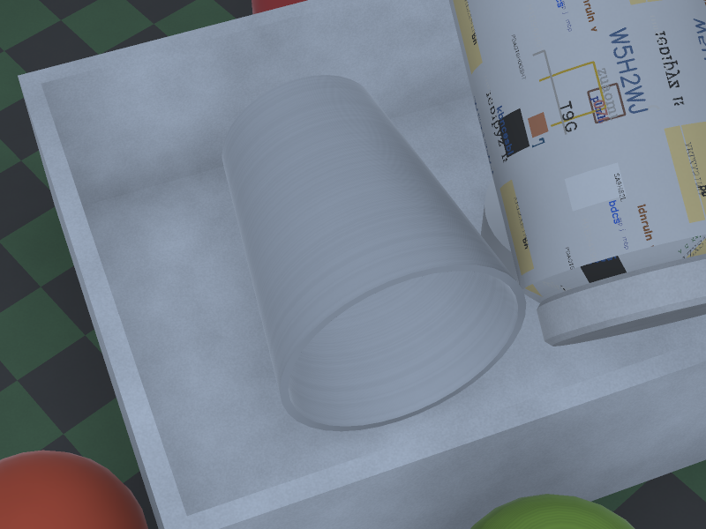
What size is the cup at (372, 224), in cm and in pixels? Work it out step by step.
Physical size ≈ 12.6 cm
Edges: (335, 76), (419, 412)
Size in the image = √((419 - 335)² + (412 - 76)²) = 346 px
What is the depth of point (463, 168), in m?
0.56
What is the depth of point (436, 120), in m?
0.57
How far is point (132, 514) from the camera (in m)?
0.41
